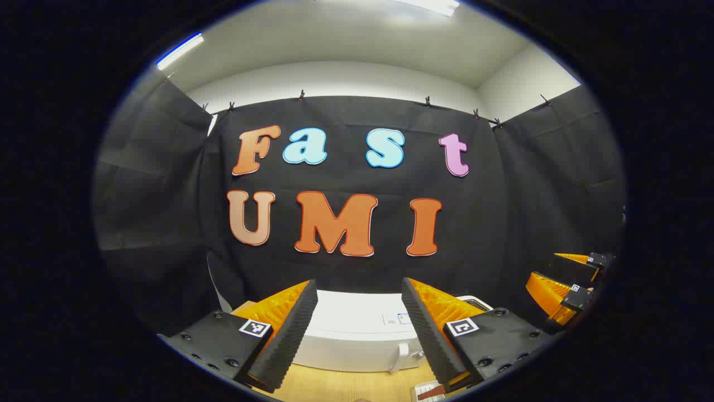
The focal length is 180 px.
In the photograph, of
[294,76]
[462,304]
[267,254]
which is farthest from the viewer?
[294,76]

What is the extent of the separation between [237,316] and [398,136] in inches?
35.65

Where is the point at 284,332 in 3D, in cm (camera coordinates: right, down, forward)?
(-3.7, 7.4, 6.0)

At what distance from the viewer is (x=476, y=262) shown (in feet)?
2.349

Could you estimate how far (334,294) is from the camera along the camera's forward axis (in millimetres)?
511

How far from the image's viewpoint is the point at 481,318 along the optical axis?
0.053m

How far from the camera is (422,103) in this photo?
89.5 cm

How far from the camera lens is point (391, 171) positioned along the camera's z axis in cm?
78.8

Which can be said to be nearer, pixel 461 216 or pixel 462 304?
pixel 462 304

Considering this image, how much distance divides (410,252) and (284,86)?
4.840 feet

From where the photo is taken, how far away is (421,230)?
0.760 m

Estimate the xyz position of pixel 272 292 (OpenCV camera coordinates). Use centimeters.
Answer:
(-43.8, 53.7, 73.9)

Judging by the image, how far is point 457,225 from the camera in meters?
0.754

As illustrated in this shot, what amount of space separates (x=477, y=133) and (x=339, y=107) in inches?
32.72

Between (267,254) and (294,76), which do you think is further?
(294,76)

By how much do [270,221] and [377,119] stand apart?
78.6 cm

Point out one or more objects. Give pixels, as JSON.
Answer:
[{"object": "counter", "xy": [334, 386]}]

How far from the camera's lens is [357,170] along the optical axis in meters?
0.791
